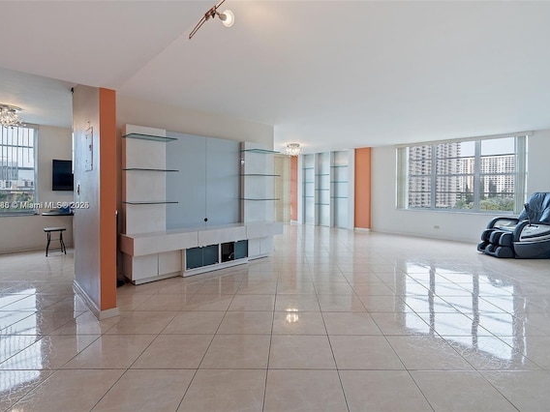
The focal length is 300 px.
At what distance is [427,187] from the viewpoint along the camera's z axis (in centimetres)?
920

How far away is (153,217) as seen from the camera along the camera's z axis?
4.66 m

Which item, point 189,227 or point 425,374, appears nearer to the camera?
point 425,374

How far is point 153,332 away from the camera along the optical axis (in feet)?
9.49

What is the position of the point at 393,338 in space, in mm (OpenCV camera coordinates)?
(1111, 1239, 2793)

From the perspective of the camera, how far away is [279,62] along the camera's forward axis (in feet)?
11.1

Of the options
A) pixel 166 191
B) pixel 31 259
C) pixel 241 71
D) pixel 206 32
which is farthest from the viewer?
pixel 31 259

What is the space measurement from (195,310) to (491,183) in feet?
27.2

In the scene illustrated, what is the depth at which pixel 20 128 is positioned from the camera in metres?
6.65

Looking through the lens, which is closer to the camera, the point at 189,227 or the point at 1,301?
the point at 1,301

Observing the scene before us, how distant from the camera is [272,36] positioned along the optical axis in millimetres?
2817

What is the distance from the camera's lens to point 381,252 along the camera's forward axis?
671 cm

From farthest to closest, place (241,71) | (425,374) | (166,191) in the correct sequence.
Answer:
1. (166,191)
2. (241,71)
3. (425,374)

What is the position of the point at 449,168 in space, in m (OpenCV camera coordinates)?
(5.12, -1.09, 8.73)

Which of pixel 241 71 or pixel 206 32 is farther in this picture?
pixel 241 71

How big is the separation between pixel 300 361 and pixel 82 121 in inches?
150

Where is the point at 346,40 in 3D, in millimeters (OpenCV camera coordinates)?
(690, -1609, 2891)

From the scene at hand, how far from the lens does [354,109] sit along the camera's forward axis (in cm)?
538

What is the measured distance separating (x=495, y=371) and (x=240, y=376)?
1.94m

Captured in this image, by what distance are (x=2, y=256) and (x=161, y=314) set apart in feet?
17.2

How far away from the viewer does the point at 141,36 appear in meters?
2.20

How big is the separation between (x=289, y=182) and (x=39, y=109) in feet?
28.4

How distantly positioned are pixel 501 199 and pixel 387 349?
7.31 meters
